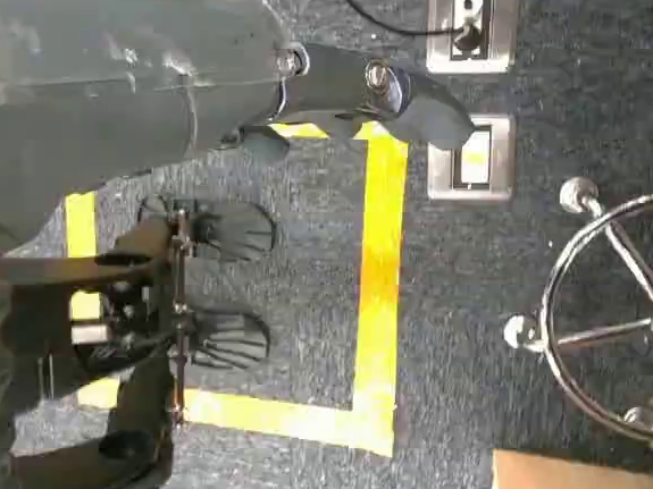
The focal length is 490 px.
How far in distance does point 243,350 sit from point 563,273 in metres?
0.572

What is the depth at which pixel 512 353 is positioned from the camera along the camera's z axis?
0.799m

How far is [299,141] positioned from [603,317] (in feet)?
1.885

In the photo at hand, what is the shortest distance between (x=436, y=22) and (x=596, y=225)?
37.6cm

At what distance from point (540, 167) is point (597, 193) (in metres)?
0.092

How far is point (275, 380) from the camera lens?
3.013 ft

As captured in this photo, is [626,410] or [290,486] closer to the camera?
[626,410]

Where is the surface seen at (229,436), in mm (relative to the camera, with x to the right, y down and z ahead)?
(-191, 381, 970)

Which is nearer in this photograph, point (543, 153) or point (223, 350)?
point (543, 153)

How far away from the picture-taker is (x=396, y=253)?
0.818m

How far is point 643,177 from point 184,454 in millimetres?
976

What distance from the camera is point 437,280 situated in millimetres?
805

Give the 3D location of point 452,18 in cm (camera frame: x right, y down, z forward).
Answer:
(18.3, -32.8, 69.8)

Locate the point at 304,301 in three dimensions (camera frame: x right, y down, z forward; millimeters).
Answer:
(-38, 102, 878)

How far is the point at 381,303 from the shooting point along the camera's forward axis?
842 millimetres

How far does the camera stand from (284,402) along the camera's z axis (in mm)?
922

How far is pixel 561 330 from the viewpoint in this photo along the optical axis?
0.759m

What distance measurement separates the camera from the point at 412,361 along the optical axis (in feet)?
2.769

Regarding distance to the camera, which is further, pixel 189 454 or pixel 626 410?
pixel 189 454

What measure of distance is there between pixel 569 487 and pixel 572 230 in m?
0.426

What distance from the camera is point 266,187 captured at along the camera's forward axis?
2.802 ft
